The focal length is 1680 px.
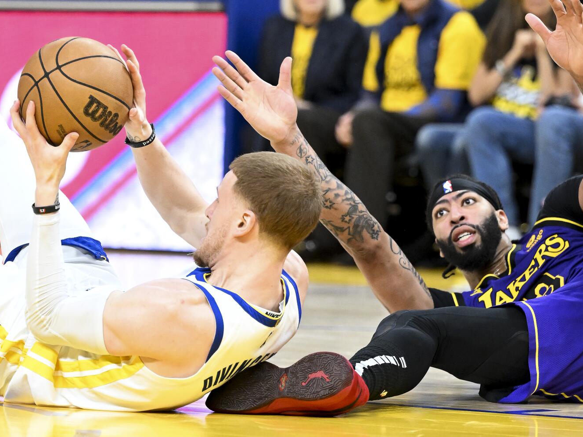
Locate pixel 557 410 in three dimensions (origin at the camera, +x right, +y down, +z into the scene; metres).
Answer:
(0.90, 0.65, 5.68)

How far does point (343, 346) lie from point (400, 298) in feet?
2.66

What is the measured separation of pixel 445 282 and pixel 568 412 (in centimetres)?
855

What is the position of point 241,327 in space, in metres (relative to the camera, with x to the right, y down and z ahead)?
(-0.15, 0.33, 5.02)

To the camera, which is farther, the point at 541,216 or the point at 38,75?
the point at 541,216

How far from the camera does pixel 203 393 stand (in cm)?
524

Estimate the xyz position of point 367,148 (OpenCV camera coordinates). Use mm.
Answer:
(730, -675, 16146)

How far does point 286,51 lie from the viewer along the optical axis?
17266 mm

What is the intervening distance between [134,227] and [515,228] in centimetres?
426

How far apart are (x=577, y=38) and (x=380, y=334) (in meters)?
1.25

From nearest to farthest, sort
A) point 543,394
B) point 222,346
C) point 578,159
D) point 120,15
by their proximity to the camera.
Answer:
point 222,346
point 543,394
point 578,159
point 120,15

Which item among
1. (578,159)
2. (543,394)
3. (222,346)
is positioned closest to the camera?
(222,346)

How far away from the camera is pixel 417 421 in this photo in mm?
5128

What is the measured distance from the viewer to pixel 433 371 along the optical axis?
757 centimetres

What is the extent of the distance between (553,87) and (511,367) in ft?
30.1

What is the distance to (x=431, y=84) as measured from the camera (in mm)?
16228

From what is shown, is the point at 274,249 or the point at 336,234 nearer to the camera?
the point at 274,249

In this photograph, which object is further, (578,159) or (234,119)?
(234,119)

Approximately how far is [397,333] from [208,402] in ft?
2.41

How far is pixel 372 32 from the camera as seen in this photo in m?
17.5

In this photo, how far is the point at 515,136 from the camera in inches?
594

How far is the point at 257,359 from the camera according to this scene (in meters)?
5.36

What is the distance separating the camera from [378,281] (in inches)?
280
